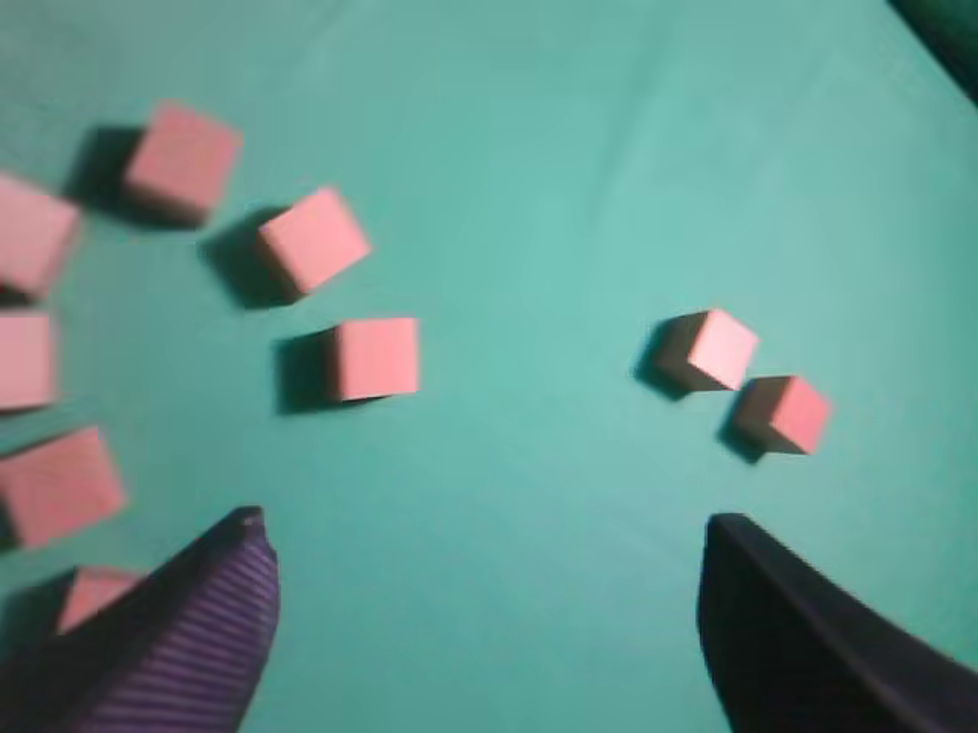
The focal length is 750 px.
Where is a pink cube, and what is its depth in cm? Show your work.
Location: (181, 167)
Opposite edges: (161, 214), (206, 116)
Size in the image = sqrt((206 - 161)^2 + (214 - 116)^2) = 108 px
Actual size: about 4.0 cm
Depth = focal length * actual size / size in the image = 750 * 4.0 / 108 = 27.8 cm
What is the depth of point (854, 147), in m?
0.450
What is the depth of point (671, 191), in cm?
39.3
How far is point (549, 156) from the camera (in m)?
0.363
